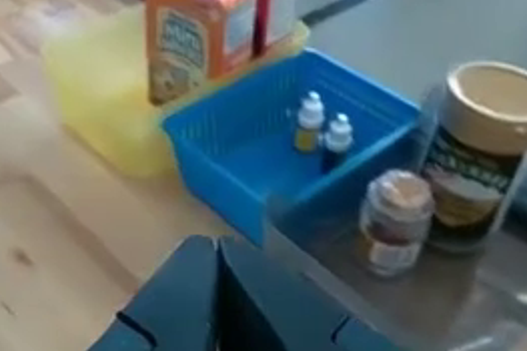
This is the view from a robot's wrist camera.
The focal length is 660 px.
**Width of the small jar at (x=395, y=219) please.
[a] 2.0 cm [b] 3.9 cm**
b

